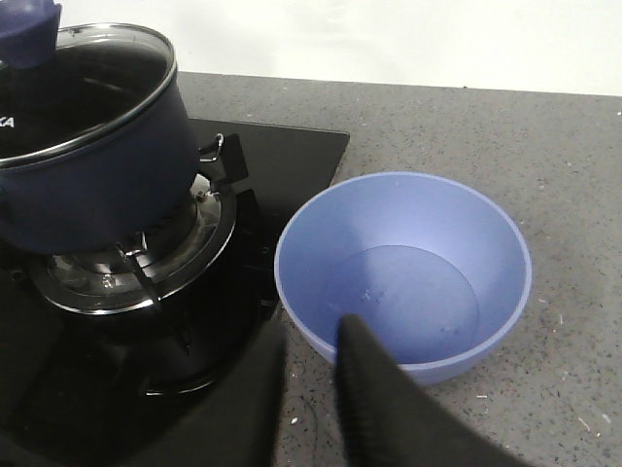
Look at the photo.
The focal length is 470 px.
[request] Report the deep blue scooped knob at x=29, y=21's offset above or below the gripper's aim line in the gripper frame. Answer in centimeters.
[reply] up 8.3 centimeters
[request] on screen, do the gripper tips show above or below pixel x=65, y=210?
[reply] below
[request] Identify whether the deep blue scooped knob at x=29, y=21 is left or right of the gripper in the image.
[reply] left
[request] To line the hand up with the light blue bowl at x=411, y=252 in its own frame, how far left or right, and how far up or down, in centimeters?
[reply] right 7.5 centimeters, down 7.4 centimeters
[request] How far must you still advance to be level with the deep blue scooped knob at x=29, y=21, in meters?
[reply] 0.212 meters
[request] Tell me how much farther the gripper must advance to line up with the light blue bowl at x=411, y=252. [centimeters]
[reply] 22.6 centimeters
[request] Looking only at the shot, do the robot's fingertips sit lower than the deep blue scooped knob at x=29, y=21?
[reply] yes
